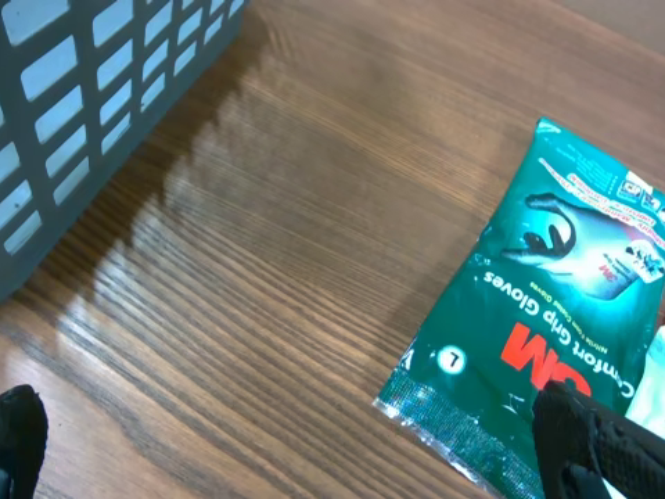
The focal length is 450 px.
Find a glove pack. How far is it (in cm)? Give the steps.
Pixel: (563, 300)
Edge pixels: (459, 269), (641, 376)
Apparent span = √((641 - 459)² + (376 - 269)²) = 211 px
Actual span ≈ 12.8 cm
Depth = focal length · actual span / apparent span = 450 · 12.8 / 211 = 27.3 cm
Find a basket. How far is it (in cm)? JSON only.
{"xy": [21, 112], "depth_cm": 15.4}
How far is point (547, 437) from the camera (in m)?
0.09
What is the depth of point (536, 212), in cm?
31.3
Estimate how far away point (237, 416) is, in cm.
22.5
